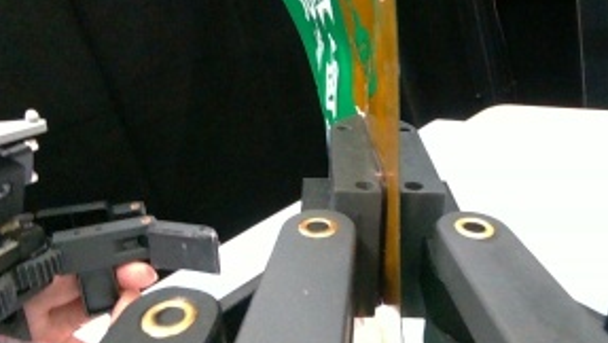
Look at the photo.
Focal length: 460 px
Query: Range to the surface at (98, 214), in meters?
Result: 0.259
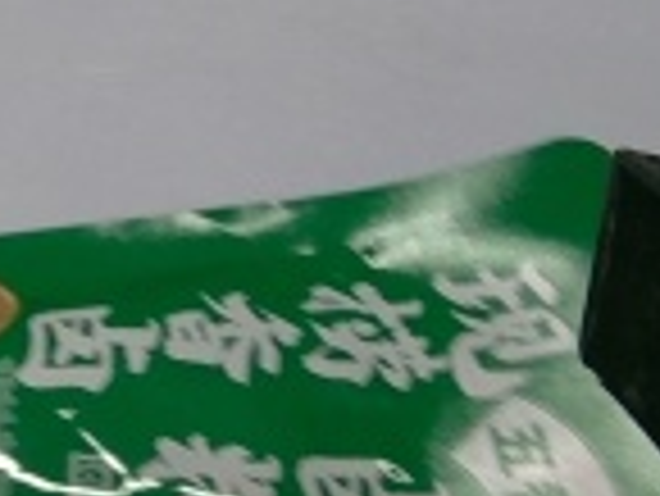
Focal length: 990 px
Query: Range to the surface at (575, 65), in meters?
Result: 0.268
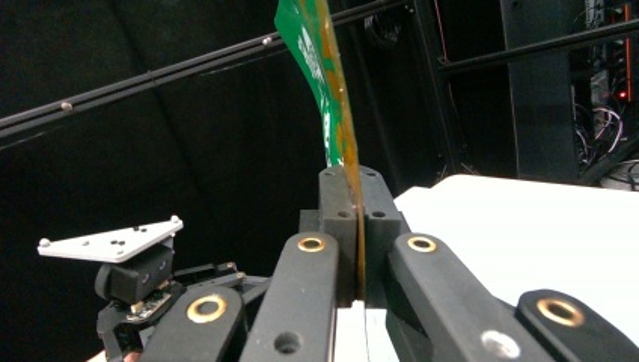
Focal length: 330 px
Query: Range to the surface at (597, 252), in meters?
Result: 0.317
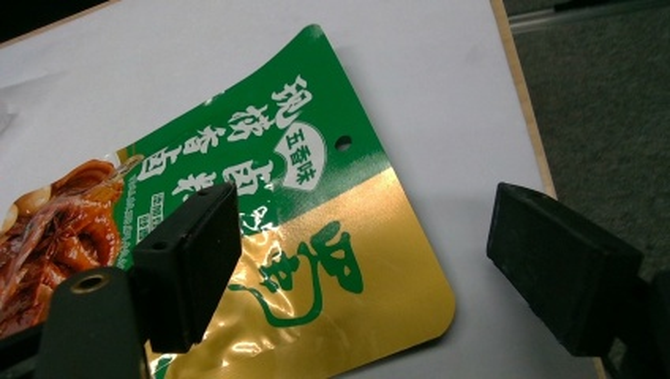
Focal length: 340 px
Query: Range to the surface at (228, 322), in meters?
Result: 0.124
